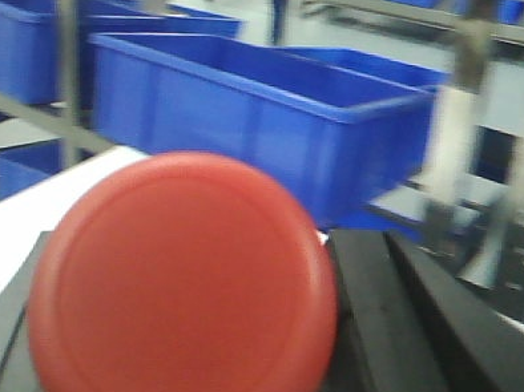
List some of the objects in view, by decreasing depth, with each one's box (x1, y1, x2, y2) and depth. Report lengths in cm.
1. blue plastic bin: [281, 48, 447, 175], 106.6 cm
2. blue plastic bin: [90, 35, 434, 226], 84.6 cm

